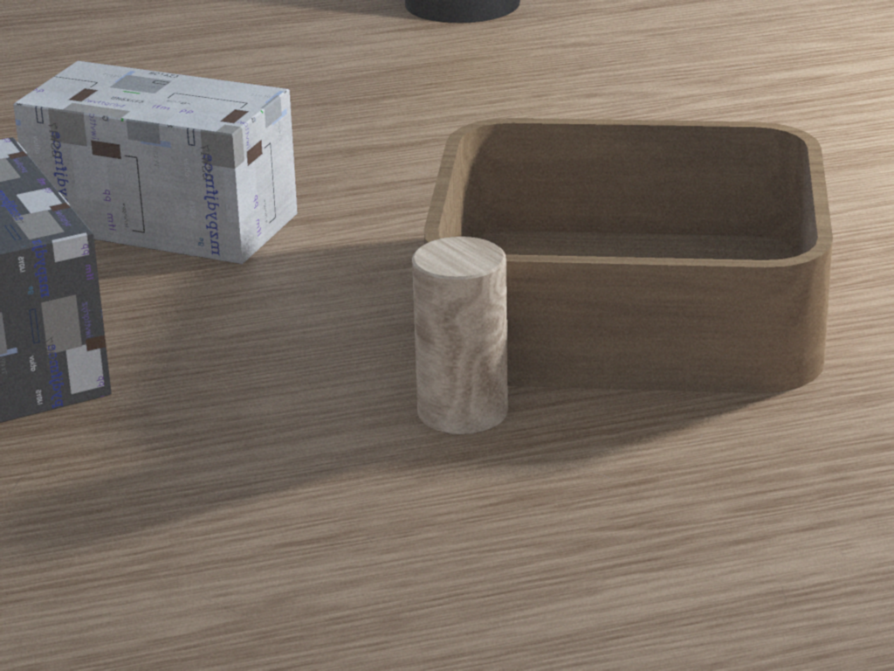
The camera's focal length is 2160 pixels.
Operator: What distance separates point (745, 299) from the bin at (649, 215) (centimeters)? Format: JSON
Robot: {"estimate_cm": 16.5}
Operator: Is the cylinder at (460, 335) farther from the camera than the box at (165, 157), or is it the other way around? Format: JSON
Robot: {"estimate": "box"}
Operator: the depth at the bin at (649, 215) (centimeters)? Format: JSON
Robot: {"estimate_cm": 109.8}
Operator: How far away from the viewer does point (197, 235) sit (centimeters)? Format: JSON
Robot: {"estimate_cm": 109.2}
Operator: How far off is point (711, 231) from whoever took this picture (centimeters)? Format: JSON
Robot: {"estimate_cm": 109.9}
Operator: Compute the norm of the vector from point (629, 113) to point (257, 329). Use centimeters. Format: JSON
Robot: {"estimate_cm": 32.2}
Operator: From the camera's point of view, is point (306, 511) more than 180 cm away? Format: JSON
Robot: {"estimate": false}
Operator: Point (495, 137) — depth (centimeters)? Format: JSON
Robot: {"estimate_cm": 108.4}
